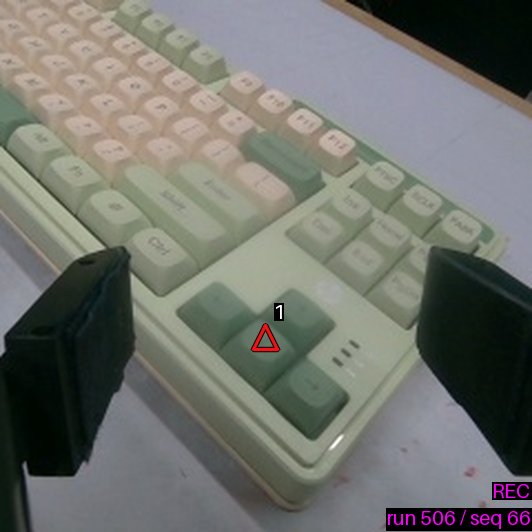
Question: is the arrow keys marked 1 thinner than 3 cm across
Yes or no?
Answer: Yes.

